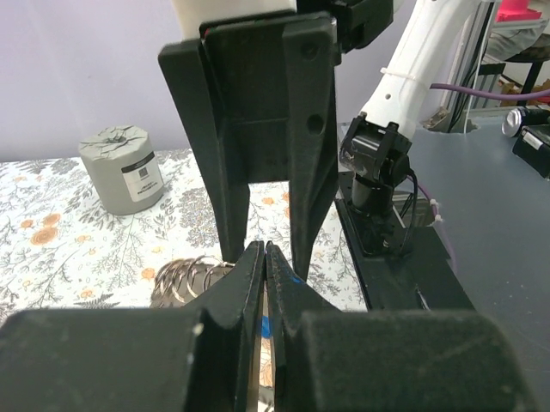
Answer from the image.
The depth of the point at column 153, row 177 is 21.7 inches.
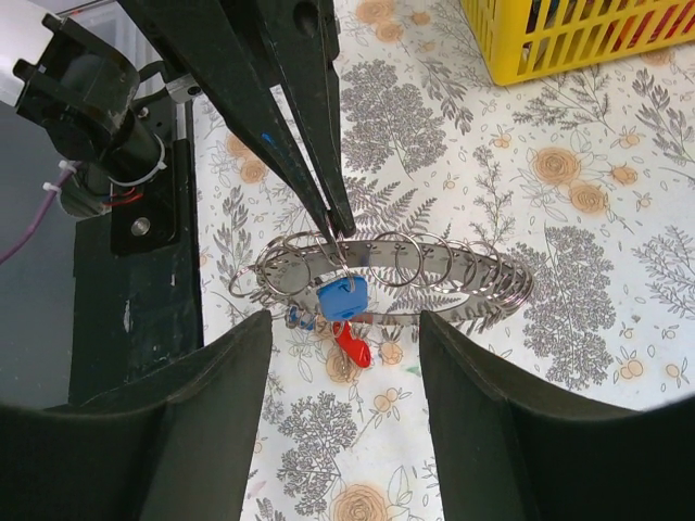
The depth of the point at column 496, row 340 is 12.9 inches.
